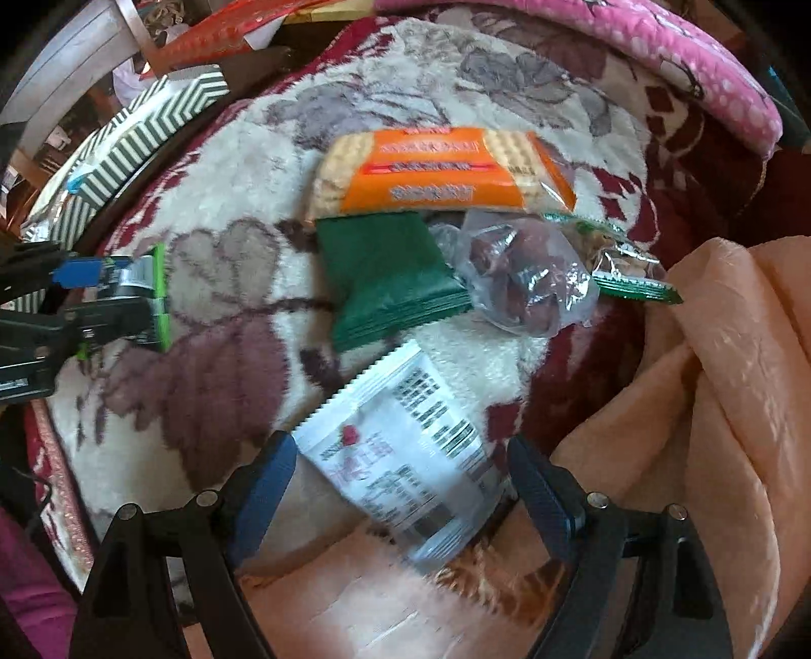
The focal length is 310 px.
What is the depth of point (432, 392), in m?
0.12
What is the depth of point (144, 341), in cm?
13.2
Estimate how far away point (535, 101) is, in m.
0.20
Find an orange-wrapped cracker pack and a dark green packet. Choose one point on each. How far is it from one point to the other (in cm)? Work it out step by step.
Orange-wrapped cracker pack: at (441, 172), depth: about 11.5 cm
Dark green packet: at (390, 273), depth: about 11.7 cm
Difference across the image: about 5.0 cm
Depth difference = 11.7 - 11.5 = 0.2 cm
Total distance = sqrt(difference across the image^2 + depth difference^2) = sqrt(5.0^2 + 0.2^2) = 5.0 cm
